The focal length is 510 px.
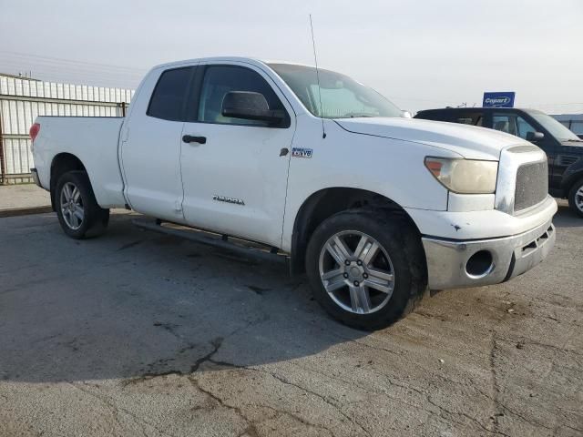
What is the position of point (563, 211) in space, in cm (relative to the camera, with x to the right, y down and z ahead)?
(506, -13, 941)

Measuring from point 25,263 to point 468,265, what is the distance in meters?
4.45

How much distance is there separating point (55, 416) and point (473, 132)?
3220 mm

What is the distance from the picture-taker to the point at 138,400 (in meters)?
2.78

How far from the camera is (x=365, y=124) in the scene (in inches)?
143

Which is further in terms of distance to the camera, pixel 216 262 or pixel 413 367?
pixel 216 262

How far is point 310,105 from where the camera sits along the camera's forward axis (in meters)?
4.07

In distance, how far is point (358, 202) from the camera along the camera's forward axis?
4141 millimetres

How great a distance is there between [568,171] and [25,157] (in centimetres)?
1184

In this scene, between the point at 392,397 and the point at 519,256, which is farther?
the point at 519,256

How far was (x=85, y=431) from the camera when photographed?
2.51m

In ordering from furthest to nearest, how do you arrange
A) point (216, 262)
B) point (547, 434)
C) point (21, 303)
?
point (216, 262), point (21, 303), point (547, 434)

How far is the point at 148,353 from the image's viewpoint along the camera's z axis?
331 cm

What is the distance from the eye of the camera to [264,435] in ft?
8.18

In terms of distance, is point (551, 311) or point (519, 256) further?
point (551, 311)

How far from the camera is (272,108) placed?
413 centimetres

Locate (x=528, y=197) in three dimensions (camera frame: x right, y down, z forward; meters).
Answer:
(1.74, -0.16, 3.72)

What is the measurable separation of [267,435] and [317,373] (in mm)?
678

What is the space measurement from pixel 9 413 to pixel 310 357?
5.69 feet

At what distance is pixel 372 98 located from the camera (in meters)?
4.88

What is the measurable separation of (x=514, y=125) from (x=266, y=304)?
7.12 m

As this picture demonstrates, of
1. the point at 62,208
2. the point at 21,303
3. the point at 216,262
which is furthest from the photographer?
the point at 62,208

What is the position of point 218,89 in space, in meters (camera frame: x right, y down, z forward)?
(-0.68, -1.20, 4.70)
